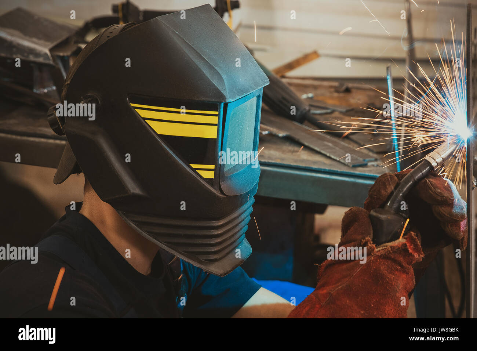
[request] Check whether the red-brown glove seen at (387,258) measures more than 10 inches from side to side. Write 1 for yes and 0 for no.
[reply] 0
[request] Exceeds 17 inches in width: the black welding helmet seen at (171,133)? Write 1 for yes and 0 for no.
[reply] 0
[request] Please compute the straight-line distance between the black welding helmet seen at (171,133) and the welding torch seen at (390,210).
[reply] 11.8 inches
